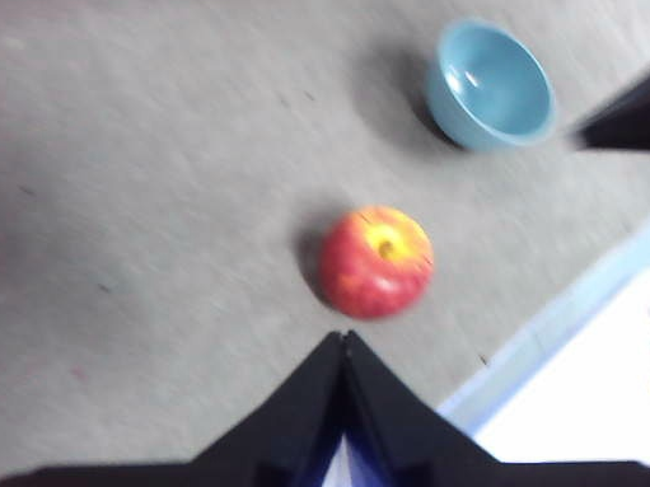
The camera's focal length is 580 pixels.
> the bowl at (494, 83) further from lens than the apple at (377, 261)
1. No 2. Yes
2
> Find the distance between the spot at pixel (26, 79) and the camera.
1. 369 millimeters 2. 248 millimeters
1
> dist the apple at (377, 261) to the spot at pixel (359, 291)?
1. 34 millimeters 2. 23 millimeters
2
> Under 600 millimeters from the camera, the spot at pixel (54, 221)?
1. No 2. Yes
2
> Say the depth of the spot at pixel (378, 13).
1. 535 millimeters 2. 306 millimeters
1
